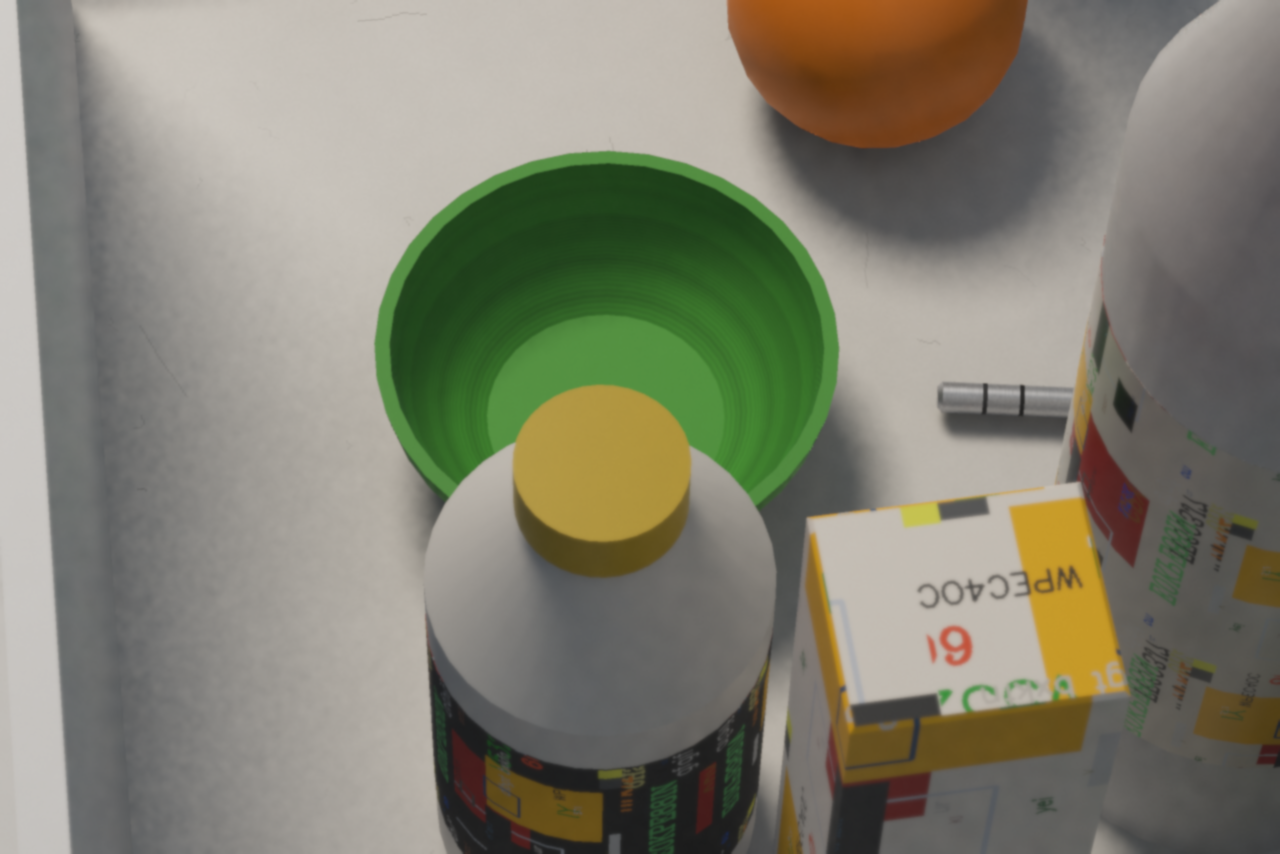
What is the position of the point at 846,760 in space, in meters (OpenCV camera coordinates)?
(0.032, 0.051, 0.677)

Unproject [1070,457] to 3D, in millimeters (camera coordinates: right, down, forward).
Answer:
(77, 5, 787)

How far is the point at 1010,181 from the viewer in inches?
36.59

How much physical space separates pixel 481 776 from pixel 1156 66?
0.183m

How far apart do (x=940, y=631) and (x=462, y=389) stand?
23.5 centimetres

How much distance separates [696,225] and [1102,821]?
0.147m

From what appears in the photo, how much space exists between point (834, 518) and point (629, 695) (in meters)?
0.084

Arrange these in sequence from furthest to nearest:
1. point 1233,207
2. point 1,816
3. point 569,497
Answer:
point 1,816 → point 569,497 → point 1233,207

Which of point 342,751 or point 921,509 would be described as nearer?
point 921,509

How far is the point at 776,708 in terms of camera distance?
2.847 ft

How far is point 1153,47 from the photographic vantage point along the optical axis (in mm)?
947

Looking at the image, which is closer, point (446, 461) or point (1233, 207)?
point (1233, 207)

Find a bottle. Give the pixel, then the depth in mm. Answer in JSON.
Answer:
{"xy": [598, 640], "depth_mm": 752}

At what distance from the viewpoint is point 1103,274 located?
74.0 centimetres

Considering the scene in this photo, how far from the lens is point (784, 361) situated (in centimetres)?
88.9

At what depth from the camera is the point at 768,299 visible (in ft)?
2.931

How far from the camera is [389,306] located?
874 millimetres

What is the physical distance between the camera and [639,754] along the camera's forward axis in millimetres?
769
